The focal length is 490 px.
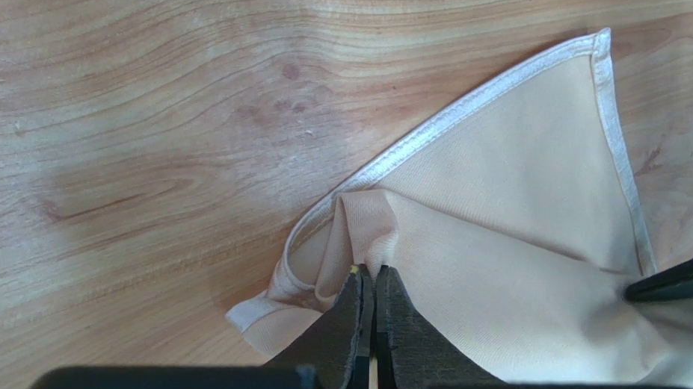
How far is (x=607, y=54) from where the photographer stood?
208 mm

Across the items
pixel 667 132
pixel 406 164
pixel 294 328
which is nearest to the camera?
pixel 294 328

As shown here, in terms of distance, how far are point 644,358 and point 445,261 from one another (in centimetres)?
10.6

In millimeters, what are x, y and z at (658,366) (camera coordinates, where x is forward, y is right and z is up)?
(200, 137, -75)

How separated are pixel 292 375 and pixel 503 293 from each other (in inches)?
6.55

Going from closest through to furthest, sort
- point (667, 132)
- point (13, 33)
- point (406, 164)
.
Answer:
point (13, 33), point (406, 164), point (667, 132)

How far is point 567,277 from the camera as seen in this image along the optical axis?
0.669ft

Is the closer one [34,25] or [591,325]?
[34,25]

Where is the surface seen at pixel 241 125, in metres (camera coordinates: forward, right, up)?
(0.152, -0.032, 0.021)

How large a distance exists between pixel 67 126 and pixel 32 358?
0.066 m

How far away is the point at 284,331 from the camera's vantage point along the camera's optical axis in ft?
0.514

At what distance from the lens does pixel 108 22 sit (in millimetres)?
133

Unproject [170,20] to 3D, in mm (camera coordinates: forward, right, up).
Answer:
(138, -48, 48)

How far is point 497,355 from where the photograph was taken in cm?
17.5

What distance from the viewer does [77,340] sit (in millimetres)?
142

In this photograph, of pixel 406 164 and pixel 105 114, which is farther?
pixel 406 164

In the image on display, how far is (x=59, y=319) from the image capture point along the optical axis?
14.0 cm

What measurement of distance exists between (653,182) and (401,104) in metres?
0.161

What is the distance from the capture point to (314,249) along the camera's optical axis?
164mm

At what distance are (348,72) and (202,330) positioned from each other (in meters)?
0.097

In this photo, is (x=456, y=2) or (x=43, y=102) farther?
(x=456, y=2)

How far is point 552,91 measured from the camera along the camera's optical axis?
7.92 inches

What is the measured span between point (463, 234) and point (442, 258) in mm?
15
